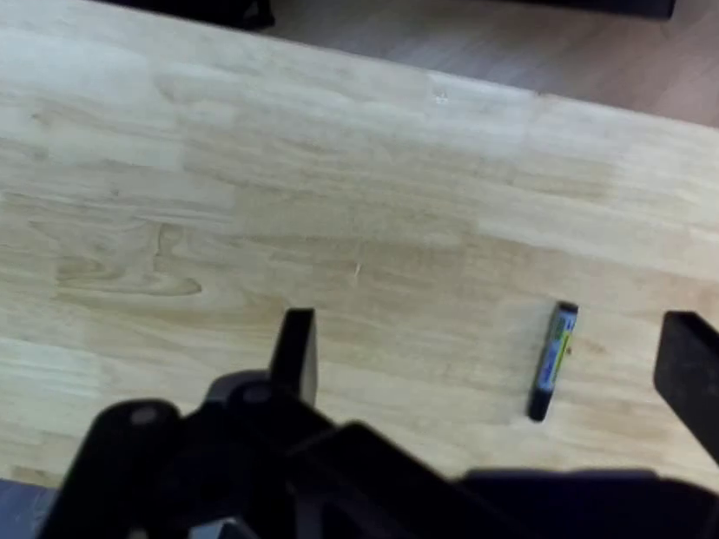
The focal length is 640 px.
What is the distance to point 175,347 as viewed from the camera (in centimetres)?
65.6

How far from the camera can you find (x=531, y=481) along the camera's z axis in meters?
0.10

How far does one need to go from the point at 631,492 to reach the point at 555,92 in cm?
130.8

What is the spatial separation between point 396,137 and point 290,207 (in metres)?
0.12

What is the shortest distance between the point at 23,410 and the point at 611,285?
62.1 centimetres

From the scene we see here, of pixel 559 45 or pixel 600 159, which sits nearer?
pixel 600 159

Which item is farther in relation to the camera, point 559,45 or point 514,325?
point 559,45

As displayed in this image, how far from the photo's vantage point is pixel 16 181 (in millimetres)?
618

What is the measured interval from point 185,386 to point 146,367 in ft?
0.15

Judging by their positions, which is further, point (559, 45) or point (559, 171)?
point (559, 45)

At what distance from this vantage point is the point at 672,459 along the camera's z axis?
65.8 centimetres

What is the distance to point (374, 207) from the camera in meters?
0.60

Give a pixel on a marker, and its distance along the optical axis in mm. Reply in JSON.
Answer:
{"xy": [553, 360], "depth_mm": 620}

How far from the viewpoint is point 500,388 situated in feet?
2.12

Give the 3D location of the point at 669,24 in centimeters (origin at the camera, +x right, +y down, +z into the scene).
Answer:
(61.3, -48.4, 124.1)

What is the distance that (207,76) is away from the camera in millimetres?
581

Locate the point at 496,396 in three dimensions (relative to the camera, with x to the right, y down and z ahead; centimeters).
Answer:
(14.0, 13.0, 65.0)

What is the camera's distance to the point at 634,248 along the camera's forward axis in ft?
1.97
